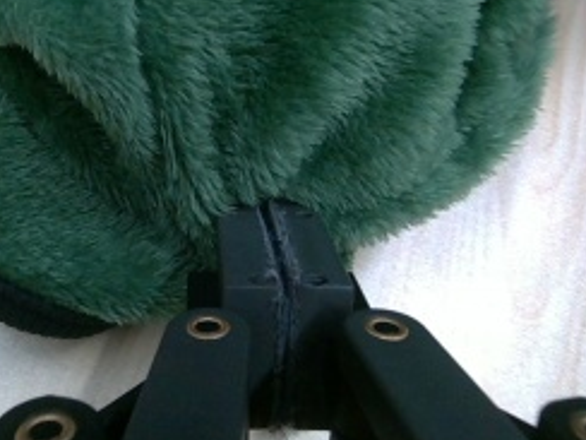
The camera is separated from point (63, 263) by 84 millimeters.
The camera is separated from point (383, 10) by 96 millimeters.
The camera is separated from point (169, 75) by 91 millimeters.
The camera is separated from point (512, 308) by 138 millimeters.
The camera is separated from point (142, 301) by 91 millimeters.
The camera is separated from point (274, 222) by 89 millimeters.
